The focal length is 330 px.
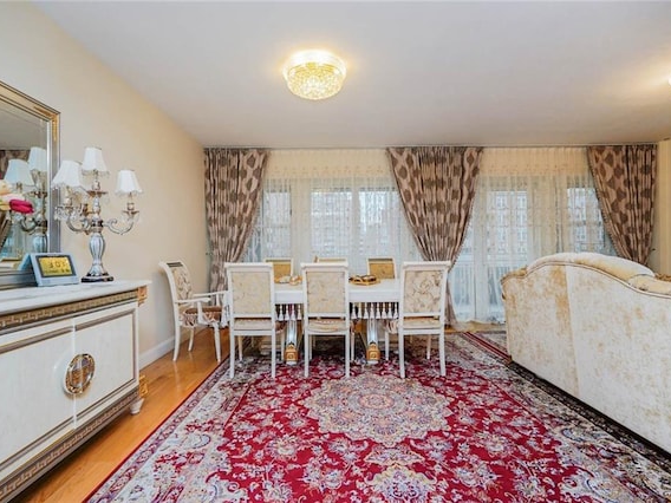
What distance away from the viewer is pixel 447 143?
4.65m

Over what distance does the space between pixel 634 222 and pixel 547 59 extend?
357 cm

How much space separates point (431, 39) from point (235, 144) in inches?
119

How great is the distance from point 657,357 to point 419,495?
1.30m

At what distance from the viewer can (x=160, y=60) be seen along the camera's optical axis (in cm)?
251

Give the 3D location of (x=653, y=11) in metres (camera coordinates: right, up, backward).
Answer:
(1.96, 1.48, -2.11)

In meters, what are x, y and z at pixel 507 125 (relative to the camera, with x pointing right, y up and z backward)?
(2.04, 1.50, -4.02)

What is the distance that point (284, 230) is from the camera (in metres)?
4.82

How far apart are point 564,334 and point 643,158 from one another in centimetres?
420

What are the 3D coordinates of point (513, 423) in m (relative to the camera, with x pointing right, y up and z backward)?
(1.09, -1.05, -2.07)

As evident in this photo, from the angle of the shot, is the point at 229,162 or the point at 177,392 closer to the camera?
the point at 177,392

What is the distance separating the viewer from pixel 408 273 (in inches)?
108

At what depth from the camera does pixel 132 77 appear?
109 inches

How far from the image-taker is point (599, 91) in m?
3.16

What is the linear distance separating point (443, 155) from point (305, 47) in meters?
2.96

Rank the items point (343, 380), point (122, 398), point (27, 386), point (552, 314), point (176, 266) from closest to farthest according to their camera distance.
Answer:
1. point (27, 386)
2. point (122, 398)
3. point (552, 314)
4. point (343, 380)
5. point (176, 266)

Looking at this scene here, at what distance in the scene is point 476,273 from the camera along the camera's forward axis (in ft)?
16.0

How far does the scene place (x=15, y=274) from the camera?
1.73 meters

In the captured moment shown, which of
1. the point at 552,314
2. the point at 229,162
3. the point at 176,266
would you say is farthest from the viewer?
the point at 229,162

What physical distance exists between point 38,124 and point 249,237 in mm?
2876

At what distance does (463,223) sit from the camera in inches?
187

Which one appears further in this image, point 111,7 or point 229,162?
point 229,162

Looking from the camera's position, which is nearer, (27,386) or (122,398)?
(27,386)
